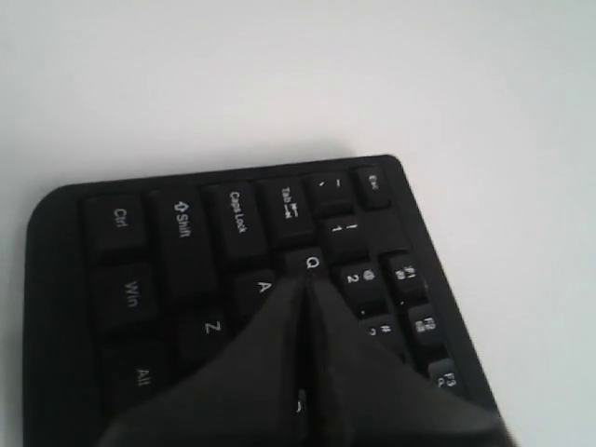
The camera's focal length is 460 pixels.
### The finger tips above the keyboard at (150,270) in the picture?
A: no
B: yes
A

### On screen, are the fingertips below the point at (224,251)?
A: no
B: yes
B

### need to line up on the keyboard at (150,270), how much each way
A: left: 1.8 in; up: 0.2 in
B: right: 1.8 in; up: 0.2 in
A

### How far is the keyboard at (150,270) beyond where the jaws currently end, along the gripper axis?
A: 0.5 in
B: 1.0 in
B

